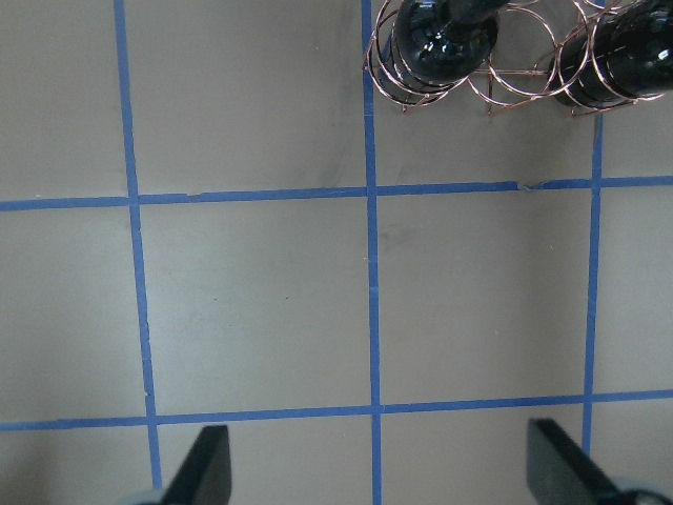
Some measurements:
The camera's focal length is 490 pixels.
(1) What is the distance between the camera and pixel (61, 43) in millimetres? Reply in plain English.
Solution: The picture puts pixel (61, 43) at a depth of 475 mm.
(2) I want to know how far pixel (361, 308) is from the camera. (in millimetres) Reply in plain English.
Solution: In this image, the depth of pixel (361, 308) is roughly 520 mm.
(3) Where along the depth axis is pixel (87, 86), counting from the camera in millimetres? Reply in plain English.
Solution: The scene depth at pixel (87, 86) is 481 mm.
